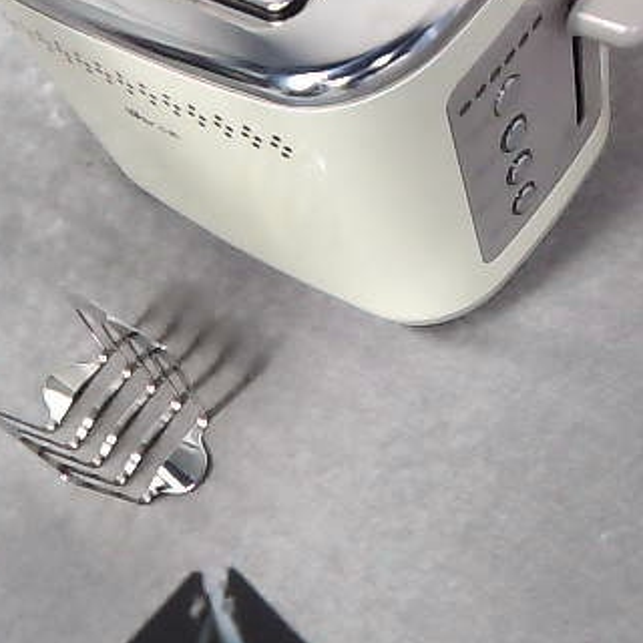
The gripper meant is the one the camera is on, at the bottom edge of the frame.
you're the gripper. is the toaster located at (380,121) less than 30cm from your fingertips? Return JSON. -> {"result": true}
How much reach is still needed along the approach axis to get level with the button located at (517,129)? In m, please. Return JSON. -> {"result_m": 0.234}
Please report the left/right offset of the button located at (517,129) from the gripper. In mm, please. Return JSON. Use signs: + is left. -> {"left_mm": -107}
